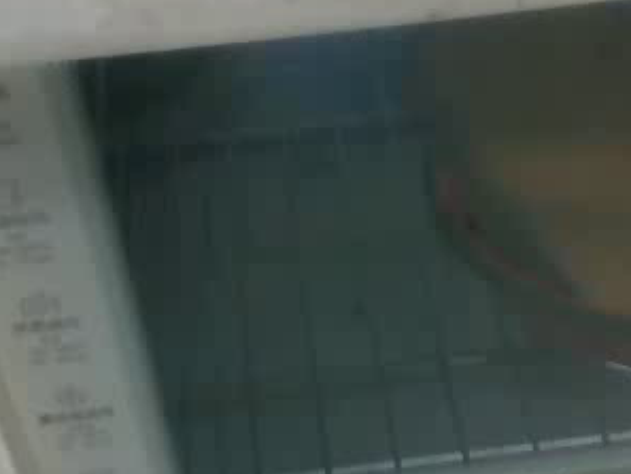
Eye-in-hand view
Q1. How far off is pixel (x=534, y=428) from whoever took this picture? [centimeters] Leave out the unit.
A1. 37.9

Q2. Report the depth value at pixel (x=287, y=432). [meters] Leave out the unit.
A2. 0.368

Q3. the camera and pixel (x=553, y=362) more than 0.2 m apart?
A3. yes

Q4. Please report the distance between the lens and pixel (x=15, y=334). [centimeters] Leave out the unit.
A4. 31.4

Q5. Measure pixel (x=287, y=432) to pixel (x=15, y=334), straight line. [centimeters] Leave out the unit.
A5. 9.1

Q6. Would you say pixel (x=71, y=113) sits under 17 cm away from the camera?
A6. no

